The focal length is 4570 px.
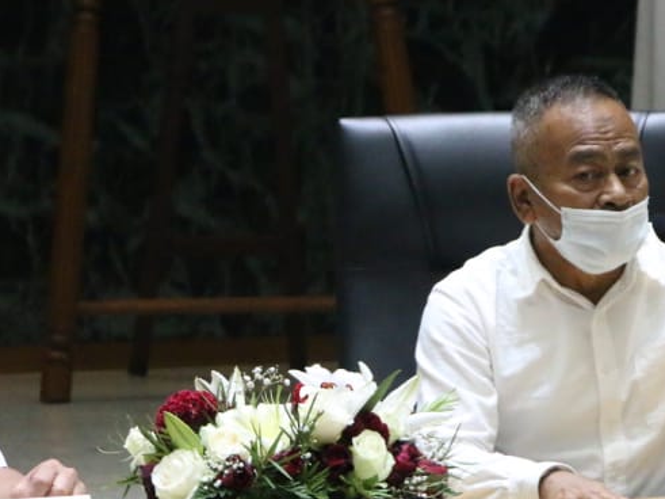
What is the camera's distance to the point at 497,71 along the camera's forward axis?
45.5ft

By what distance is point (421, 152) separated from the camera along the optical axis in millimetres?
6274

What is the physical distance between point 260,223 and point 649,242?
25.1 feet

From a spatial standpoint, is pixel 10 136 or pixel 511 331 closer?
pixel 511 331

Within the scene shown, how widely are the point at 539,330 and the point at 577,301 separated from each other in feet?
0.21

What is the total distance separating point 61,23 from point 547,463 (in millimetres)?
7962

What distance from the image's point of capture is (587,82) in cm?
594

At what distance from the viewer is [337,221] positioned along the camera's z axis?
619cm

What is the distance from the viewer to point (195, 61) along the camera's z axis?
13450mm

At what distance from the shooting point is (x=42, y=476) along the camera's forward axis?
16.8 ft

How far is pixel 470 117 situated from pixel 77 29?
14.5 ft

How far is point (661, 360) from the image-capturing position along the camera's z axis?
19.4ft

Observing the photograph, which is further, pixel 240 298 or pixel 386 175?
pixel 240 298

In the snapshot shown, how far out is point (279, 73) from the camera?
476 inches

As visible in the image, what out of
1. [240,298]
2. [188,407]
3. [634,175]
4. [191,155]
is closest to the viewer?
[188,407]

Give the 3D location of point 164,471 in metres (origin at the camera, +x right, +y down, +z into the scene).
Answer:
(-0.17, 0.22, 4.55)

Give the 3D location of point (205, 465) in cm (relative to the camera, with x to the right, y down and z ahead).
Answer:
(-13, 21, 455)

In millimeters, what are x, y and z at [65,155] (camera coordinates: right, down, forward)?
(-637, -225, 10933)

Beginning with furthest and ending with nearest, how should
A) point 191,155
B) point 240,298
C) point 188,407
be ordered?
point 191,155, point 240,298, point 188,407

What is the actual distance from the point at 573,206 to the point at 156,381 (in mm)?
6604

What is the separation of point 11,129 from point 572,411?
7.57 m

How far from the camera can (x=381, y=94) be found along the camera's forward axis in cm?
1371

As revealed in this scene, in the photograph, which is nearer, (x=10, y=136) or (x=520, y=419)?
(x=520, y=419)
